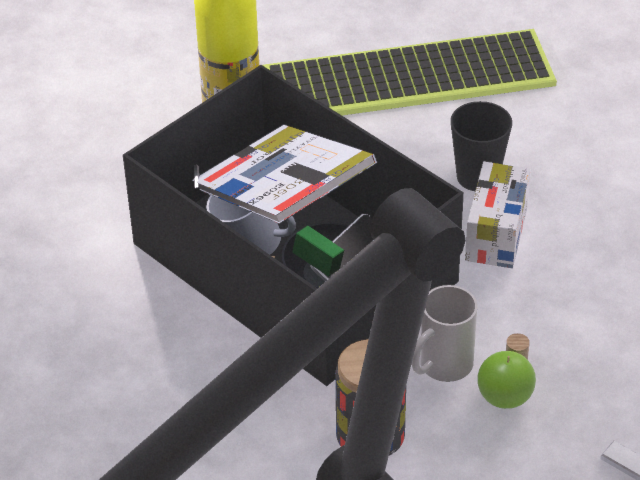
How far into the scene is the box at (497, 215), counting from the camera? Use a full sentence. Relative to the camera, the box at (497, 215) sits at a depth of 2.50 m.
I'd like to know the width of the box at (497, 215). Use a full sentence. The box at (497, 215) is roughly 0.07 m across.
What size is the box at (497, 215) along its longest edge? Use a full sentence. Tip to tip, the box at (497, 215) measures about 0.14 m.
